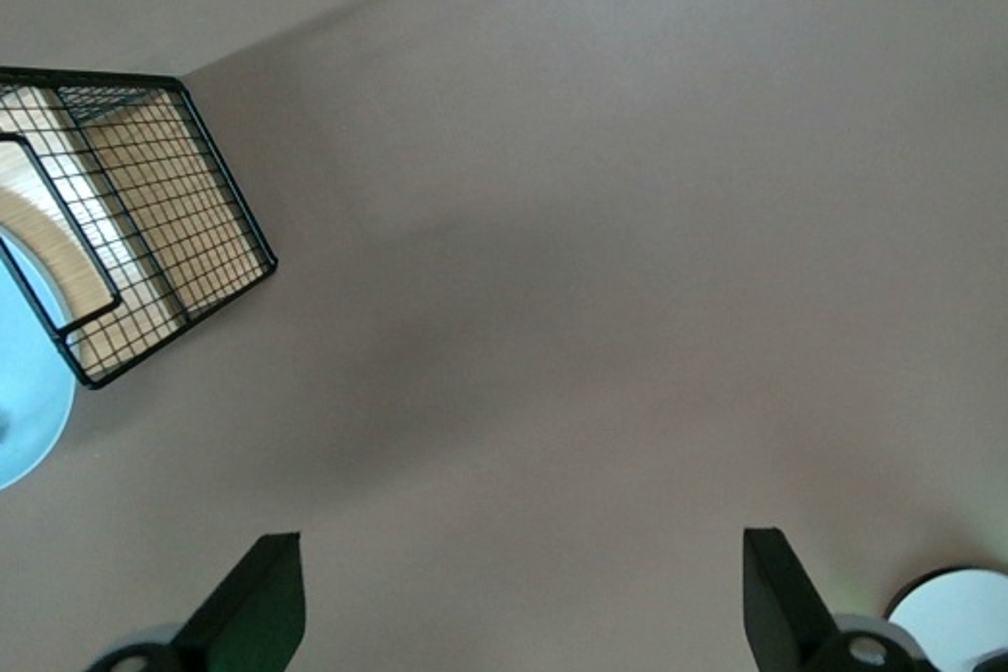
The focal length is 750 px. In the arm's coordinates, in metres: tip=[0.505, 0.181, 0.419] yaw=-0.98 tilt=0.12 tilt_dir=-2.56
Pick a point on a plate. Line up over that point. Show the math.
Plate: pixel (12, 377)
Where the gripper would land: (553, 216)
Error right in the image: about -0.311 m
Error up in the image: about -0.063 m
Image right, in the arm's axes = (cos(yaw), sin(yaw)) = (cos(-0.98), sin(-0.98)) = (0.557, -0.830)
Image up, in the arm's axes = (-sin(yaw), cos(yaw)) = (0.830, 0.557)
Move = error right * image right + error up * image up = -0.311 * (0.557, -0.830) + (-0.063) * (0.830, 0.557) = (-0.226, 0.223) m
Goal = tip + move = (0.505, 0.181) + (-0.226, 0.223) = (0.279, 0.404) m
Distance to move = sqrt((-0.226)^2 + 0.223^2) = 0.317 m
Lined up before the move (within 0.02 m)? 0.317 >= 0.02, so no
